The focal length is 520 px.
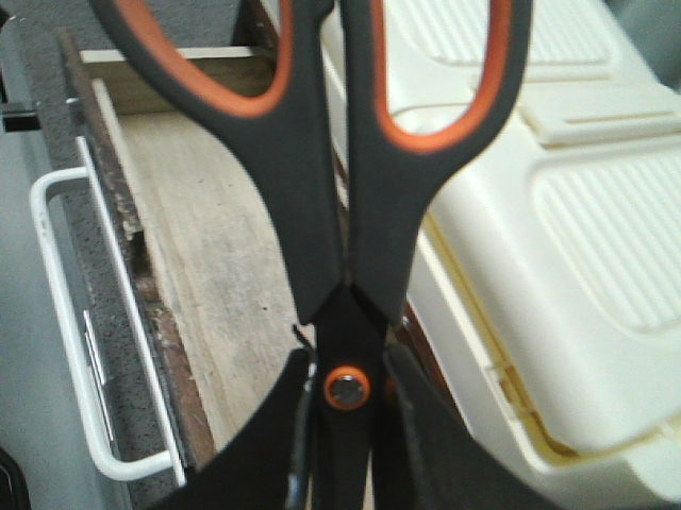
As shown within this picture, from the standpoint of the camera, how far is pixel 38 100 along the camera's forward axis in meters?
0.474

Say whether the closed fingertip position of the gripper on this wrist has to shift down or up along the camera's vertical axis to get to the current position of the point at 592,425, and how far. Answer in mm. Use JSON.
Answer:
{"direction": "down", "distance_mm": 29}

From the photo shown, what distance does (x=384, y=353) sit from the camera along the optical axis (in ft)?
0.346

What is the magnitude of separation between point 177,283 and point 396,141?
0.823ft

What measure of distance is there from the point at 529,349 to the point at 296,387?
0.413 ft

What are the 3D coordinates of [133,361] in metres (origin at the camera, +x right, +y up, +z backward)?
(-0.153, -0.086, -0.381)

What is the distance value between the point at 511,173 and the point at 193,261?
0.195 m

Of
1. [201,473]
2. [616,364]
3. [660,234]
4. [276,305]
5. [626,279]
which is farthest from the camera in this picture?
[276,305]

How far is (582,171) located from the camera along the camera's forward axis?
0.786 feet

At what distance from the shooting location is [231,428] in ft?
0.904

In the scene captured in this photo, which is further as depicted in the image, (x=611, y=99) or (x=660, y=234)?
(x=611, y=99)

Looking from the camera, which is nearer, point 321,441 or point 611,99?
point 321,441

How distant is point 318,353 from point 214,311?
224 mm

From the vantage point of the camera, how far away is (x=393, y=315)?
93 millimetres

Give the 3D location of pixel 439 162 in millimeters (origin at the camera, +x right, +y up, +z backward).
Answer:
(16, 13, -85)

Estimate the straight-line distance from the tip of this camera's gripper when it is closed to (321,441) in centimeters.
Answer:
1.9

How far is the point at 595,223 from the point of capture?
0.223 metres

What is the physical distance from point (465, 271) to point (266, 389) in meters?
0.140

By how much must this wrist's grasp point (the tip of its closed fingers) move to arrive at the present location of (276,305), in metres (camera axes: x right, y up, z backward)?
(-0.043, -0.006, -0.204)

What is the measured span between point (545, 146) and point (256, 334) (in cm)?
18.7

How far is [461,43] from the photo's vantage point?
0.276 m

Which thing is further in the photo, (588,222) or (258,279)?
(258,279)

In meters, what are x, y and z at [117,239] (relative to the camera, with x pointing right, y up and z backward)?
(-0.118, 0.002, -0.272)

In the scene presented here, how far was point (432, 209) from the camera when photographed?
21.9 centimetres

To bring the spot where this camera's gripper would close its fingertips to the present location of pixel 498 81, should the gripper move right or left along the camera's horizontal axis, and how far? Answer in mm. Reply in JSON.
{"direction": "right", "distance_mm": 24}

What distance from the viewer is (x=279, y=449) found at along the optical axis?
0.248 feet

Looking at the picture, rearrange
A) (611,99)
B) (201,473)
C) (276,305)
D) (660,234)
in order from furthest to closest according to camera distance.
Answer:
(276,305) > (611,99) > (660,234) > (201,473)
